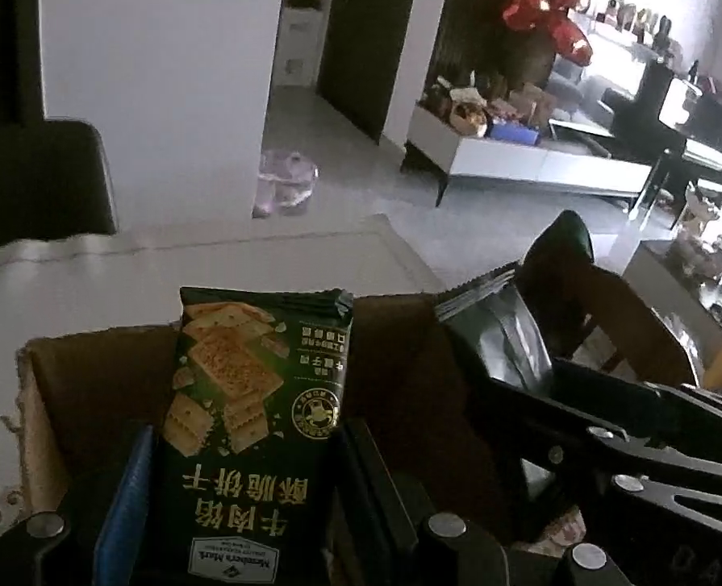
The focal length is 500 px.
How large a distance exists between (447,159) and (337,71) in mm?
1307

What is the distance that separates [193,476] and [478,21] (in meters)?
2.626

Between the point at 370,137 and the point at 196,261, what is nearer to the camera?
the point at 196,261

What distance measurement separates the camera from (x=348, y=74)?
2.973 m

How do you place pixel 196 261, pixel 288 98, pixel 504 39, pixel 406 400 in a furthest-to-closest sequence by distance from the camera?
1. pixel 288 98
2. pixel 504 39
3. pixel 196 261
4. pixel 406 400

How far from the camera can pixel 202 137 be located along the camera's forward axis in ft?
4.114

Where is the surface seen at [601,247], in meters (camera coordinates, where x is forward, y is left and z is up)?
(2.709, -1.451, 0.268)

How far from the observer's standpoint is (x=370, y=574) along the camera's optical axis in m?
0.079

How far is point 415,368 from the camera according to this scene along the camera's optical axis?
1.046 feet

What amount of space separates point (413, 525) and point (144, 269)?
1.471 feet

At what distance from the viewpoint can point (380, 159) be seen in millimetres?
2667

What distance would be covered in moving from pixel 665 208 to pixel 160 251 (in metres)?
4.225

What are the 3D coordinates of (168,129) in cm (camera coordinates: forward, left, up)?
(119.1, 49.2, 44.1)

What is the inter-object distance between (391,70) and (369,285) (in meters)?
2.402

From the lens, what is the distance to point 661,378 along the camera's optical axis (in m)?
0.501

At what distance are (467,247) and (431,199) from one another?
1.280ft

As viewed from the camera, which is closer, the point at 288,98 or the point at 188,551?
the point at 188,551

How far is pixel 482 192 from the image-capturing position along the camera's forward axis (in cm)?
265.2

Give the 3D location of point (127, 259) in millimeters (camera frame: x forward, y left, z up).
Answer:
(466, 236, 35)

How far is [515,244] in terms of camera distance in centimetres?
230.8

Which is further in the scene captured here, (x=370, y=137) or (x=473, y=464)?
(x=370, y=137)

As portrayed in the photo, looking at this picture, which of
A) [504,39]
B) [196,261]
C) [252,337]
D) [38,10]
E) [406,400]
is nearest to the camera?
[252,337]

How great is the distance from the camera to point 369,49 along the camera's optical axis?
2.729 meters
